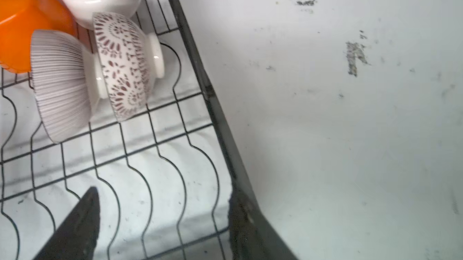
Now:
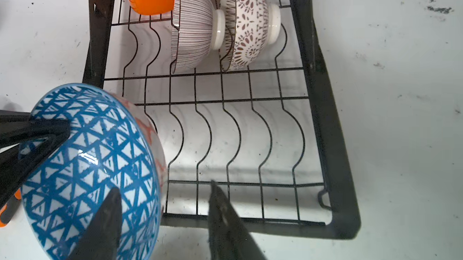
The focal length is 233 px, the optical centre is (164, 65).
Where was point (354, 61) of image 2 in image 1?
[249, 69]
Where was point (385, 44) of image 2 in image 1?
[271, 46]
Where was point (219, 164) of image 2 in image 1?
[139, 230]
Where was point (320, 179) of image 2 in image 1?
hidden
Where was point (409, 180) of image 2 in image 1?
[320, 180]
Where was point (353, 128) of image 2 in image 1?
[262, 141]
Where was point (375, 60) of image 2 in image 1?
[267, 64]
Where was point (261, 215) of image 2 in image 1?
out of view
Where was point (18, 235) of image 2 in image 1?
out of view
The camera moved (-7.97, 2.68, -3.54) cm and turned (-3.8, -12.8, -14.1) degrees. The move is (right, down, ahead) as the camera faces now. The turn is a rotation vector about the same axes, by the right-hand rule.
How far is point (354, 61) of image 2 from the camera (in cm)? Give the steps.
In image 1: (249, 69)
Lens distortion: small
With the camera's turn undone = (249, 69) rotated by (3.8, 12.8, 14.1) degrees = (311, 83)
Parallax in x = 311 - 354 = -43 px
Pixels from centre = 311 - 164 = 147 px
Depth = (focal length * move right - pixels from centre * move ahead) / parallax = (233 * (-7.97) - 147 * (-3.54)) / (-43) = (-1857.01 - (-520.38)) / (-43) = -1336.63 / (-43) = 31.1 cm
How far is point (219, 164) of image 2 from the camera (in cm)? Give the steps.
In image 1: (139, 230)
Lens distortion: small, but non-square pixels can throw off triangulation
Depth by eye ≈ 29.3 cm
